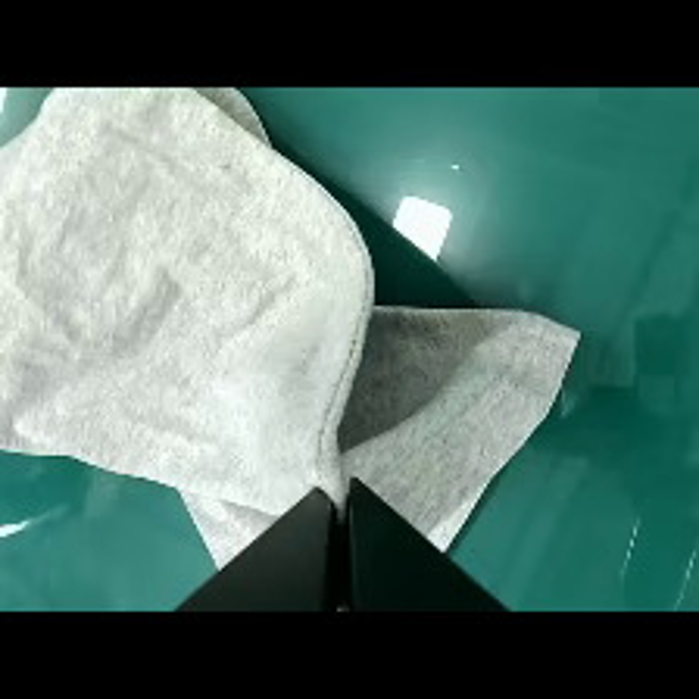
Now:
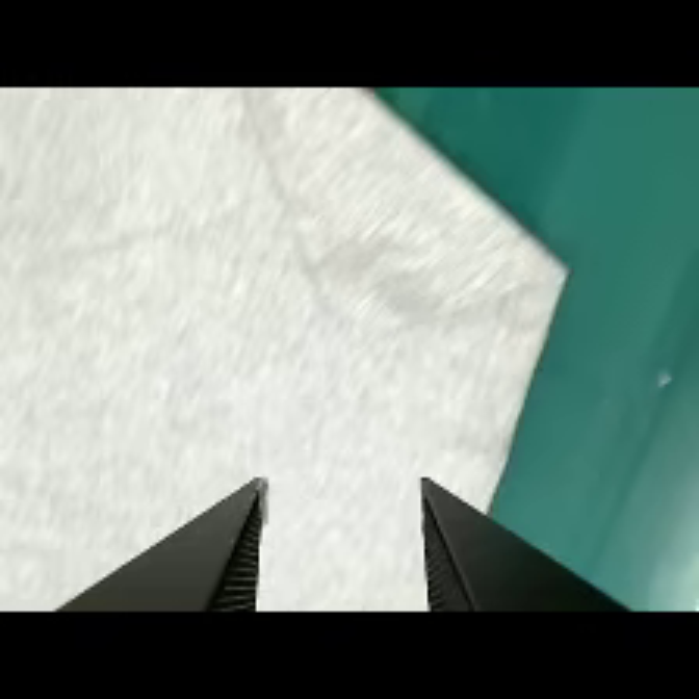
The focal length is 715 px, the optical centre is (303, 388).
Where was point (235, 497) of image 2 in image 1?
on the gripper
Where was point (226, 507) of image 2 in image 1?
on the gripper
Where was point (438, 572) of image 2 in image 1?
on the gripper
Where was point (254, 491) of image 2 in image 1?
on the gripper
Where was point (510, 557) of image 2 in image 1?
on the gripper
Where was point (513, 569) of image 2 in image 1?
on the gripper
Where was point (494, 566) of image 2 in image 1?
on the gripper
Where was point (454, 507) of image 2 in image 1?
on the gripper
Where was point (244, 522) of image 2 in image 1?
on the gripper
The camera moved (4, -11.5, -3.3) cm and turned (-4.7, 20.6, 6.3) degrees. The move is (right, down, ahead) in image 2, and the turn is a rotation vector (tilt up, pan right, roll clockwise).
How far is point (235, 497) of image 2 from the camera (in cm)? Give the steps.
In image 1: it moves with the camera, so can't triangulate
Depth ≈ 15.3 cm
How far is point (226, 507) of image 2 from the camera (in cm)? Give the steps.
In image 1: it moves with the camera, so can't triangulate
Depth ≈ 14.8 cm
